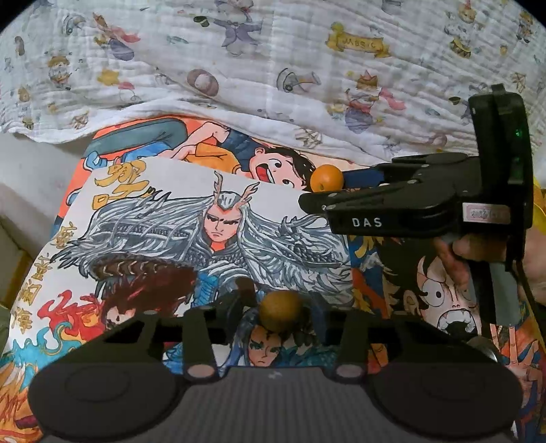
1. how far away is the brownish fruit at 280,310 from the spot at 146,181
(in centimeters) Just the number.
16.4
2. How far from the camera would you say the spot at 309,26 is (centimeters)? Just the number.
18.3
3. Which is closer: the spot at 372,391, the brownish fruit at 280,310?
spot at 372,391
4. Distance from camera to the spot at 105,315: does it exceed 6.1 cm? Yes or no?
yes
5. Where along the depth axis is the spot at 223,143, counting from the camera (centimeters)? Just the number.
25.3
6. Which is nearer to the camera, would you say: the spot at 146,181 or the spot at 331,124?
spot at 146,181
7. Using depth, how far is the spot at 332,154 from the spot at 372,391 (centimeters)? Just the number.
28.0
